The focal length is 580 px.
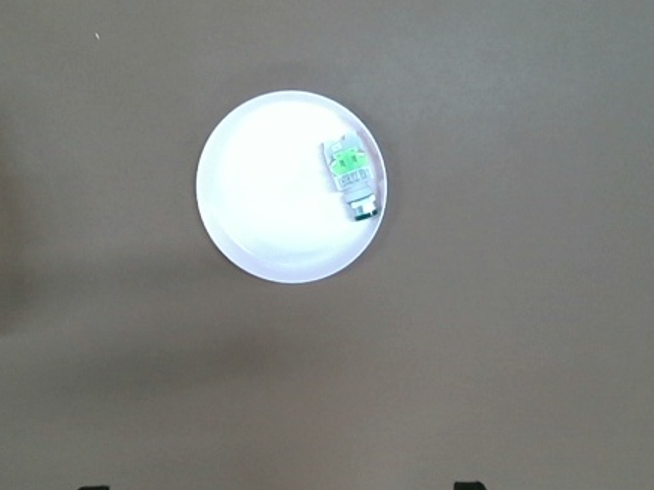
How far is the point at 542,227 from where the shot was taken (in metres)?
0.588

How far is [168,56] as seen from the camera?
22.15 inches

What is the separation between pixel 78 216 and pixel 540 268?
18.54 inches

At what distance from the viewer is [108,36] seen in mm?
559

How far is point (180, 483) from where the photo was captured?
62.1 centimetres

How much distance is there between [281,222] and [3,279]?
0.292m

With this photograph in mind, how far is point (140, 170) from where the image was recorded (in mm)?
576

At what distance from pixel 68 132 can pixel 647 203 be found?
57.9 centimetres

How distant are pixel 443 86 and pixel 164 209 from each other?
0.978 ft

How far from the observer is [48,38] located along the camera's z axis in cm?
55.8

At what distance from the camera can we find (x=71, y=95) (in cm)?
56.6

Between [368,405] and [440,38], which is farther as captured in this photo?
[368,405]

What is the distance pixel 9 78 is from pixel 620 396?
0.702 metres

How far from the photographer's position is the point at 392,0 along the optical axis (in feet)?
1.831

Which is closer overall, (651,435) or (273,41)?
(273,41)

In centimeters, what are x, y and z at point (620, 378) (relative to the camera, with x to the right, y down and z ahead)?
(31.3, 14.3, 61.2)

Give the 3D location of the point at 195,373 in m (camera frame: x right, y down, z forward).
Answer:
(-0.139, 0.136, 0.604)

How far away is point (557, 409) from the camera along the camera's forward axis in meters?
0.616

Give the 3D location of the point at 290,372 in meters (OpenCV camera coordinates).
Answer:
(-0.039, 0.135, 0.606)

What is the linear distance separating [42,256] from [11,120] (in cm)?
13.6
